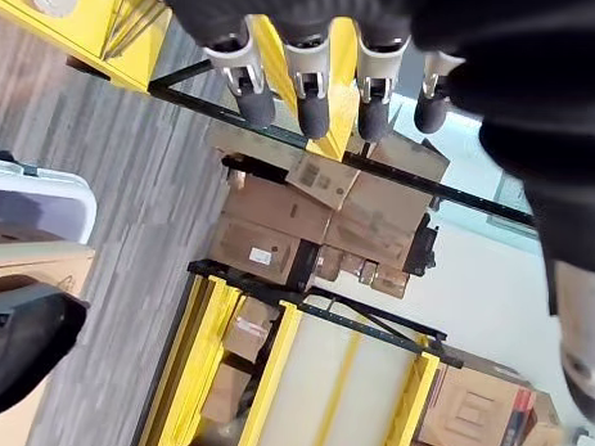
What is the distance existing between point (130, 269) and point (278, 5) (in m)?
1.554

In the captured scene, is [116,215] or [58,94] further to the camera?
[116,215]

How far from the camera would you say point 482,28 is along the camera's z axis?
0.063 meters

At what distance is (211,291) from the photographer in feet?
6.416

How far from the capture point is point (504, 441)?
69.64 inches

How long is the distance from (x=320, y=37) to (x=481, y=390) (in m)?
2.031

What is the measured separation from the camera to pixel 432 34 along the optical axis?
7.1 cm

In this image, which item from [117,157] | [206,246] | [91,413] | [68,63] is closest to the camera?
[68,63]

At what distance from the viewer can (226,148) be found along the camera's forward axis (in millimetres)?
1851

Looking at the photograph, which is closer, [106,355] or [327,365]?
[106,355]

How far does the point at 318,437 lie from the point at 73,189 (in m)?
2.082

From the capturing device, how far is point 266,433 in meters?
2.246

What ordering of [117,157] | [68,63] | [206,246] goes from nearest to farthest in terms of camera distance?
[68,63]
[117,157]
[206,246]

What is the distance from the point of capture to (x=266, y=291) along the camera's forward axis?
6.332 ft

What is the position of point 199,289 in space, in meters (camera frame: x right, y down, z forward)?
(-0.459, 0.321, 2.009)

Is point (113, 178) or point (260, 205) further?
point (260, 205)

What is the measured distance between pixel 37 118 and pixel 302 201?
110.8cm

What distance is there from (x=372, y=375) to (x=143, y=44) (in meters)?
1.831

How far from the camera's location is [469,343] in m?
2.037

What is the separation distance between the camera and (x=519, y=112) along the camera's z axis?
6.7 centimetres

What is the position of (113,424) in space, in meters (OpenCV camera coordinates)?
(-0.763, 0.852, 1.821)

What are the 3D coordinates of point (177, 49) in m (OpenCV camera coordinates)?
(-0.368, -0.546, 1.327)

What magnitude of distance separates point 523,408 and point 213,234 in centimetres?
168.4
